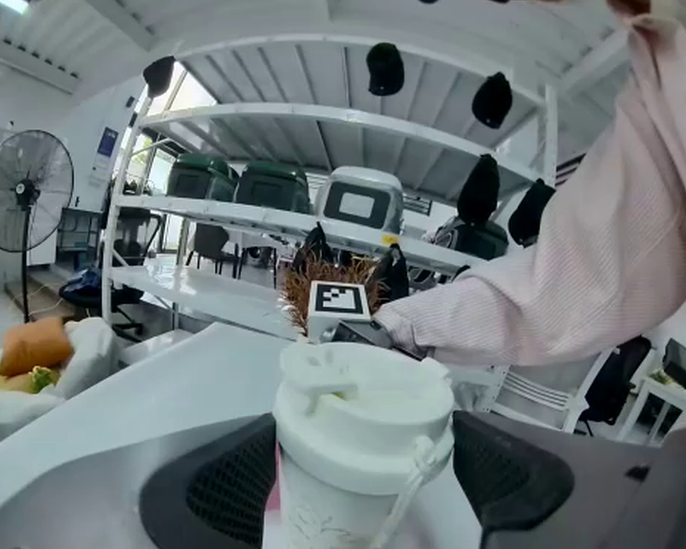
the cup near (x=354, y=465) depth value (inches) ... 1.9
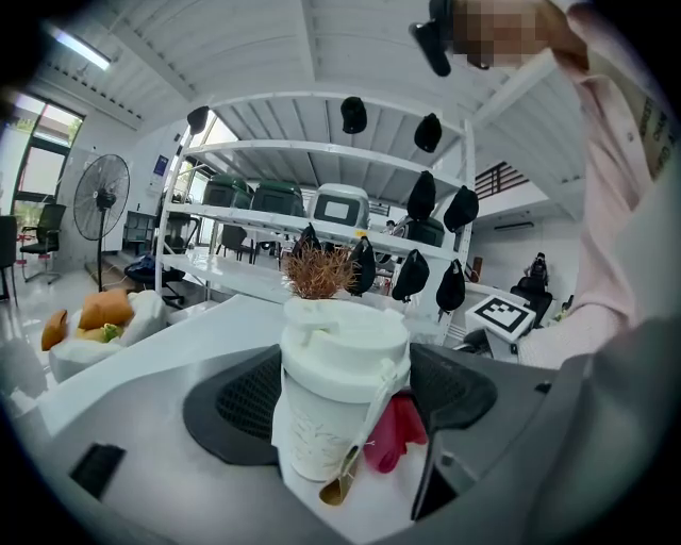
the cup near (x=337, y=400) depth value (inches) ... 2.3
